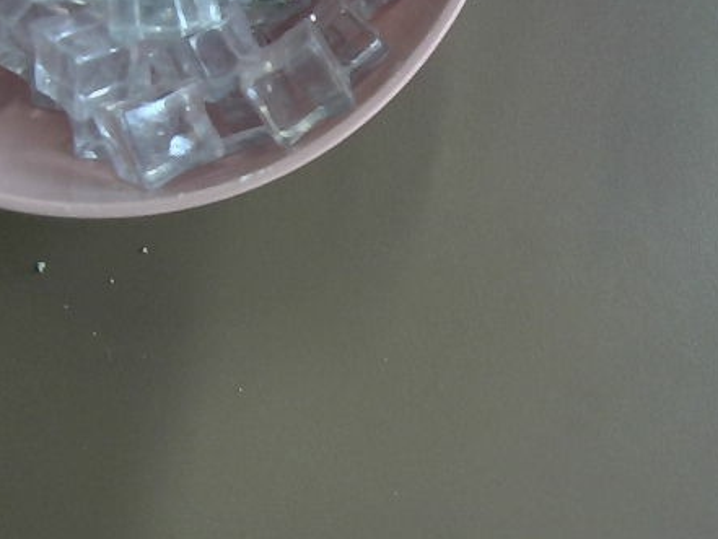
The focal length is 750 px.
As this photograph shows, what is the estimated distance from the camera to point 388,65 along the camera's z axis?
0.189m

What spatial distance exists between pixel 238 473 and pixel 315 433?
0.032 metres

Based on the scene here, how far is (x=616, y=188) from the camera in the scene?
275 mm

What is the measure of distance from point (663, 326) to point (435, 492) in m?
0.107

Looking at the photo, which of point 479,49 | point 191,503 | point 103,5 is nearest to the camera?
point 103,5

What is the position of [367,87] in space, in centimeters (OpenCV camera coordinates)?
(0.2, -4.6, 19.0)

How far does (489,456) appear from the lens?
11.36 inches

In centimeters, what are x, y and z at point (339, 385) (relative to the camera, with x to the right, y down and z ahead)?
(-0.7, 4.3, 28.5)

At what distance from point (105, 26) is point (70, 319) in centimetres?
12.6

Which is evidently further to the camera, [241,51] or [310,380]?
[310,380]

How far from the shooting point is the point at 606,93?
27.0cm

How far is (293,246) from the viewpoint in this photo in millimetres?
277

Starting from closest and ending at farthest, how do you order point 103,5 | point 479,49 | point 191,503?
point 103,5, point 479,49, point 191,503

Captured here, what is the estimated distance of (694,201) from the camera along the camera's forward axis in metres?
0.275

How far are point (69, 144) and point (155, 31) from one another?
0.183 feet

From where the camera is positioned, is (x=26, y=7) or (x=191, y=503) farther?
(x=191, y=503)

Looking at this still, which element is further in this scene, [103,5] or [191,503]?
[191,503]

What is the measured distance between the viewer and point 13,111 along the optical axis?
231 mm

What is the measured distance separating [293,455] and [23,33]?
172 millimetres

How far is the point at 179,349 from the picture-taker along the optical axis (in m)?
0.283

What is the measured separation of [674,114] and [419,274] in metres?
0.111

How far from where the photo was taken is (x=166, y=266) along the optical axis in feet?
0.913

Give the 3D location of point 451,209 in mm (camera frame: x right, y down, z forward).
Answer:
(34, -22, 276)
